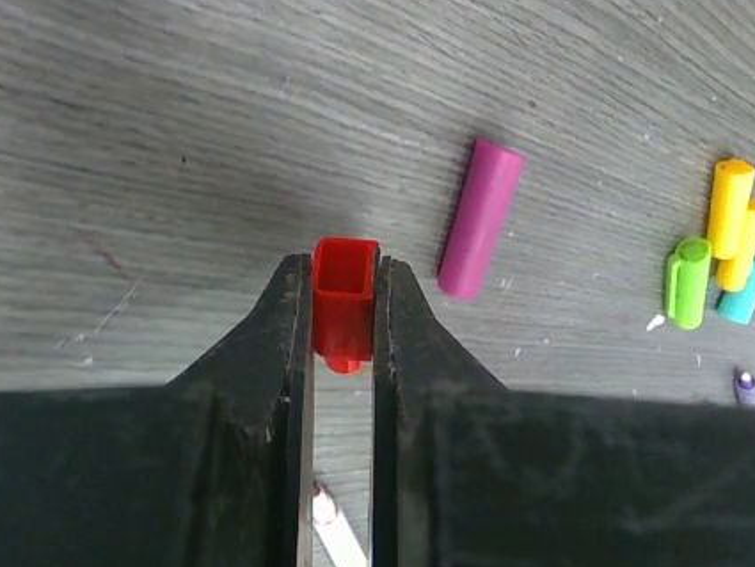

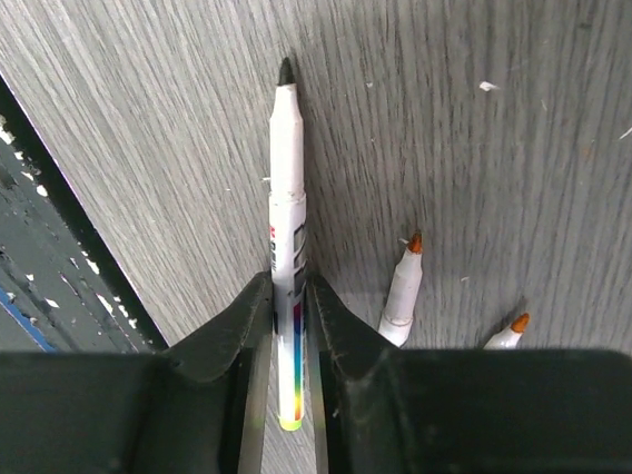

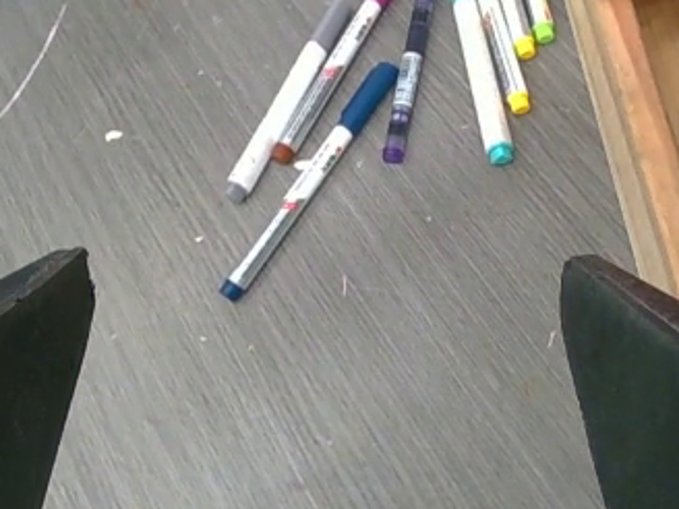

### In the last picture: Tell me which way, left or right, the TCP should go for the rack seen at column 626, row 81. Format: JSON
{"answer": "right"}

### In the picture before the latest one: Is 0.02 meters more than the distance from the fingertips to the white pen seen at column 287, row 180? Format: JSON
{"answer": false}

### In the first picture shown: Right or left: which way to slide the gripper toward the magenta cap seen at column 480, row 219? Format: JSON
{"answer": "right"}

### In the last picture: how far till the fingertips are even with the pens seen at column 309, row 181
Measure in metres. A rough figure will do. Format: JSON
{"answer_m": 0.17}

